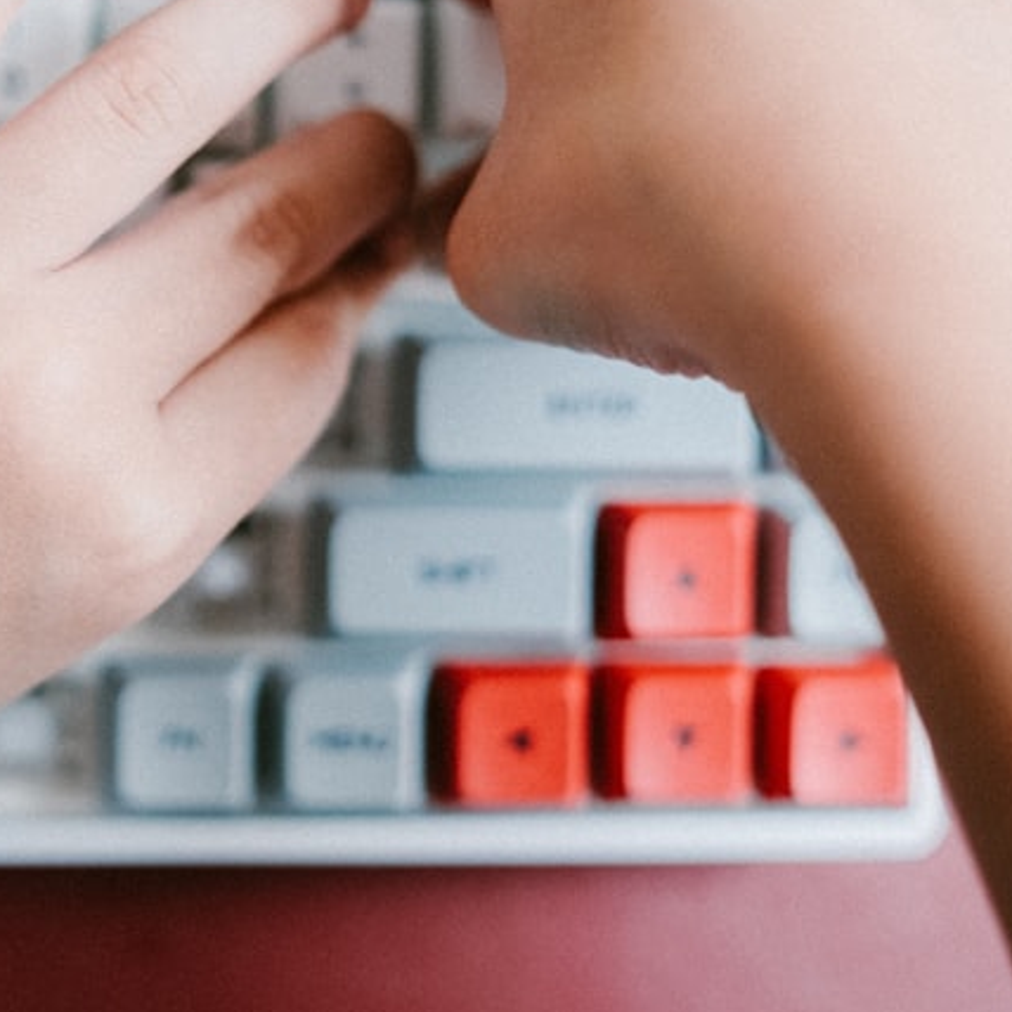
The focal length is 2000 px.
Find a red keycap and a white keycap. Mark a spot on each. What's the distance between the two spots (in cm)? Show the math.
Red keycap: pixel (677, 734), depth ≈ 24.1 cm
White keycap: pixel (571, 412), depth ≈ 24.0 cm
Offset in the image plane ≈ 4.1 cm
Depth offset = 24.1 − 24.0 = 0.1 cm
Straight-line distance = √(offset in the image plane² + depth offset²) = √(4.1² + 0.1²) = 4.1 cm
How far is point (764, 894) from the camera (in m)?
0.275
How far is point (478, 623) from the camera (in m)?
0.242
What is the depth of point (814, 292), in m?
0.196
